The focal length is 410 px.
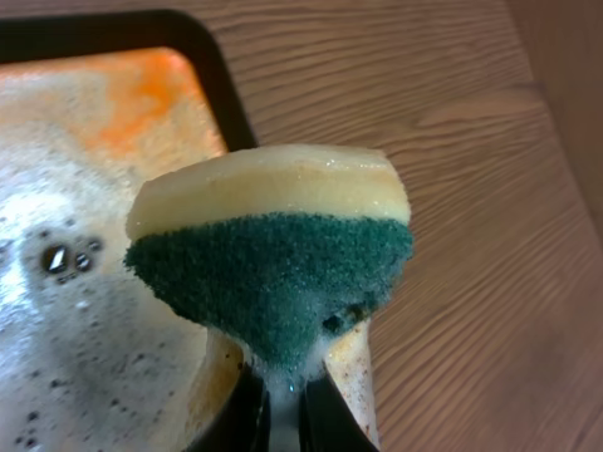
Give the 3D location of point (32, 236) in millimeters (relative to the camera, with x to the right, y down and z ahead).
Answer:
(-135, 5, 197)

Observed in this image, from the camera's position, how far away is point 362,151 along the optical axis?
347mm

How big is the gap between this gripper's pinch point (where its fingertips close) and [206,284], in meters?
0.032

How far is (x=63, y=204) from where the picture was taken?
0.207m

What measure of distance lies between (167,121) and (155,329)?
12.4 cm

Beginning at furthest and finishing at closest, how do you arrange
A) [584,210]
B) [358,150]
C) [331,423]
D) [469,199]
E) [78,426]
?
[584,210] → [469,199] → [358,150] → [78,426] → [331,423]

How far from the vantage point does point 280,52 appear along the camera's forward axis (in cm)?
32.0

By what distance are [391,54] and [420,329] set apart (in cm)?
25.7

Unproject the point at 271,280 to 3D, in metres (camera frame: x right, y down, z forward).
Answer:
(-0.006, 0.010, 0.076)

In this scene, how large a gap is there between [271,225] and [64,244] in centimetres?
17.4

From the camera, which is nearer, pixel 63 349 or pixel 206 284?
pixel 206 284

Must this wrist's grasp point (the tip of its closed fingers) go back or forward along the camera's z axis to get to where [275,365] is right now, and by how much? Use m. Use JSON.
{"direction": "back", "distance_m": 0.019}

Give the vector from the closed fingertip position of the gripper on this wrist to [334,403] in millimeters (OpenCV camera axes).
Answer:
(10, -5, -27)

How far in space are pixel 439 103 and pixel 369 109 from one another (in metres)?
0.102

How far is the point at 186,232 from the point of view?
0.078 metres

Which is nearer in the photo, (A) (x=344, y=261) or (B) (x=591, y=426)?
(A) (x=344, y=261)

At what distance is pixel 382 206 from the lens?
82 millimetres

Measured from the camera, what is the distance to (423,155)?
0.392 m

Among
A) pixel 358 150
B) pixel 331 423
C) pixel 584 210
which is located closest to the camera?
pixel 331 423

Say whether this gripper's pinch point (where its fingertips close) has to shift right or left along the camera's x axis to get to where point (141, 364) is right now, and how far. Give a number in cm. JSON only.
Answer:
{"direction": "left", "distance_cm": 8.1}

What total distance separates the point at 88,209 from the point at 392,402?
0.838 ft

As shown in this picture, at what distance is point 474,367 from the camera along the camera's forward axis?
1.229 feet

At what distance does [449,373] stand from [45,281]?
0.315 m

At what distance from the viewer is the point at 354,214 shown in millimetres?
79

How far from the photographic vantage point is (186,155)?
9.79 inches

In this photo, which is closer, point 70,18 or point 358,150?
point 70,18

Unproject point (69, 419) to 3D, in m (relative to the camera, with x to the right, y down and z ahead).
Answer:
(-0.113, 0.094, 0.192)
